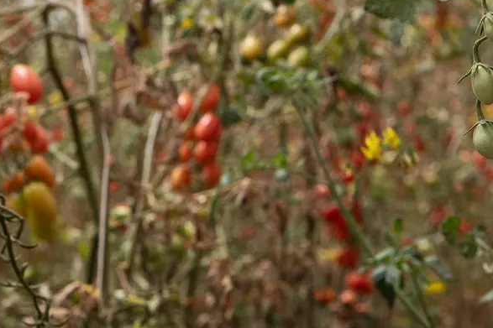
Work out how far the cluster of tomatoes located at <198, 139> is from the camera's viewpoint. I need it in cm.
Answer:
Maybe 138.6 centimetres.
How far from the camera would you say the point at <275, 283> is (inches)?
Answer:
About 66.5 inches from the camera.
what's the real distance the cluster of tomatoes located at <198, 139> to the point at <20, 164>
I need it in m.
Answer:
The distance is about 0.217 metres.
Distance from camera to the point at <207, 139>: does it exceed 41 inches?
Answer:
yes
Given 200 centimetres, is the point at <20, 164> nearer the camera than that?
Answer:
yes
